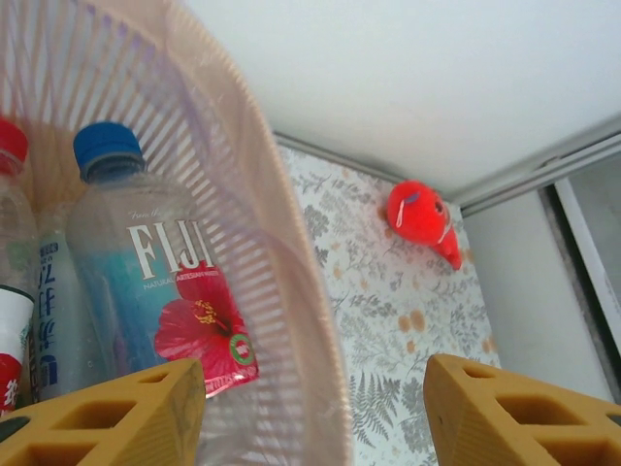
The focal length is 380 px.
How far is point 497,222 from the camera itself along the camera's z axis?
96.7cm

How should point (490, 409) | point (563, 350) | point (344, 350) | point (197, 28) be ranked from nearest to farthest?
point (490, 409)
point (197, 28)
point (344, 350)
point (563, 350)

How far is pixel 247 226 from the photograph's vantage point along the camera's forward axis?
7.08 inches

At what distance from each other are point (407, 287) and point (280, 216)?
56.2cm

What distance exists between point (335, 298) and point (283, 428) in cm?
41.9

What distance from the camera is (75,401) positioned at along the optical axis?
7.0cm

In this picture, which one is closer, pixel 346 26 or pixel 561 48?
pixel 346 26

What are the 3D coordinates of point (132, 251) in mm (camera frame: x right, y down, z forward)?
(-70, 8, 154)

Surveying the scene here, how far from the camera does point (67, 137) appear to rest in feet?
0.699

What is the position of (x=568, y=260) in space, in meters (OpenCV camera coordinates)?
(0.579, 0.061, 0.837)

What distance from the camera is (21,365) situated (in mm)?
160

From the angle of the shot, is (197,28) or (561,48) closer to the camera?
(197,28)

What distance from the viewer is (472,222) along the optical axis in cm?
101.1

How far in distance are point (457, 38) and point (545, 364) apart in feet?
2.371

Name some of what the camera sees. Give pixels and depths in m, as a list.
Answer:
- blue-capped Fiji bottle (146, 282): 0.149 m

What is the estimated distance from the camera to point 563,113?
27.97 inches

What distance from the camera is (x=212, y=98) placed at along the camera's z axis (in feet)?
0.552

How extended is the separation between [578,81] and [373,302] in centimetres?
50.0
